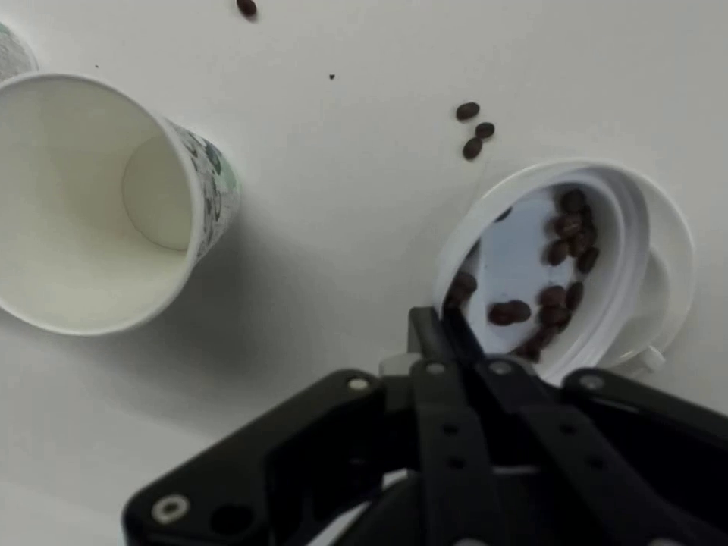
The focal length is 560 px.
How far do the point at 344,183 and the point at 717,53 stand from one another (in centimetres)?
18.9

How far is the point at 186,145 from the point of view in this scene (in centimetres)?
20.2

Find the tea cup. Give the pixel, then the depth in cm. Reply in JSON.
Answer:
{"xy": [651, 300], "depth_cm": 27.5}

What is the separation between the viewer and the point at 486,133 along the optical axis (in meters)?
0.284

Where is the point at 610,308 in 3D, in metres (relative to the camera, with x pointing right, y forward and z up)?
(0.088, 0.204, -0.013)

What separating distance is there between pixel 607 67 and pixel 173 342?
0.267 meters

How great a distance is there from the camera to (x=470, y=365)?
0.136 meters

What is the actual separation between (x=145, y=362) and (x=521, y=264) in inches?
8.69

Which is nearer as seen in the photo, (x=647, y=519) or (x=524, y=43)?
(x=647, y=519)

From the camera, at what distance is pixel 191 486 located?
0.089 meters

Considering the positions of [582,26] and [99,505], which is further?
[99,505]

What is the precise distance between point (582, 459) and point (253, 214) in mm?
234

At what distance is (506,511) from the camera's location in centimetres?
8.5

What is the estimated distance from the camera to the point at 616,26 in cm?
27.5

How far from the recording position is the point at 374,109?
28.4 centimetres

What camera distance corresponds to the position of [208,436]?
1.048ft

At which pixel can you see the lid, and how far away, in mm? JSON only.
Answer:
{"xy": [520, 255], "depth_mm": 189}

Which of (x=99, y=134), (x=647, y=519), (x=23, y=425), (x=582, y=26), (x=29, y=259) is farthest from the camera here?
(x=23, y=425)

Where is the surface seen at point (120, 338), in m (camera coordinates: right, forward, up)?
(-0.138, 0.308, -0.037)
